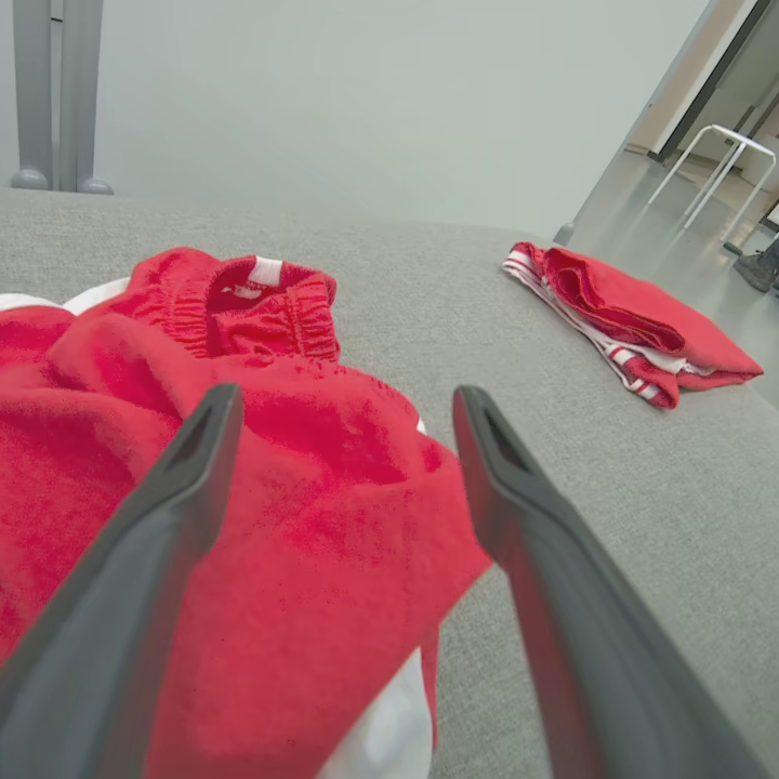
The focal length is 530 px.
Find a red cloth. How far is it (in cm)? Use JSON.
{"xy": [660, 342], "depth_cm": 37.3}
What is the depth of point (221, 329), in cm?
21.5
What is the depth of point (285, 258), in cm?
35.5
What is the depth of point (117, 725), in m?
0.056
